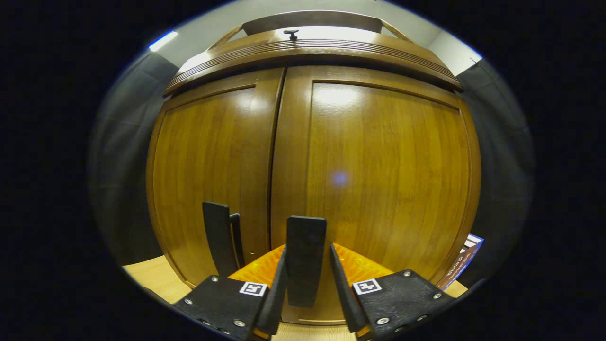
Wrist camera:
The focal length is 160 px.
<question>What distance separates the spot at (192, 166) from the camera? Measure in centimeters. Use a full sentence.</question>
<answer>From the viewpoint of this photo, the spot at (192, 166) is 17.4 cm away.</answer>
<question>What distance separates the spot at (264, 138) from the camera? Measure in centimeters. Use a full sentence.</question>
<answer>From the viewpoint of this photo, the spot at (264, 138) is 15.6 cm away.</answer>
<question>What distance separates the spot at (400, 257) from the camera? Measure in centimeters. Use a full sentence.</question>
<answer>From the viewpoint of this photo, the spot at (400, 257) is 12.9 cm away.</answer>
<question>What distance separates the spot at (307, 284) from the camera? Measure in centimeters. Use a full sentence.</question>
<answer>From the viewpoint of this photo, the spot at (307, 284) is 10.8 cm away.</answer>
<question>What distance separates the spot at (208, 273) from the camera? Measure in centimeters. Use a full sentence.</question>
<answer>From the viewpoint of this photo, the spot at (208, 273) is 16.9 cm away.</answer>
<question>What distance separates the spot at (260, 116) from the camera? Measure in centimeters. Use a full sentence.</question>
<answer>From the viewpoint of this photo, the spot at (260, 116) is 15.8 cm away.</answer>
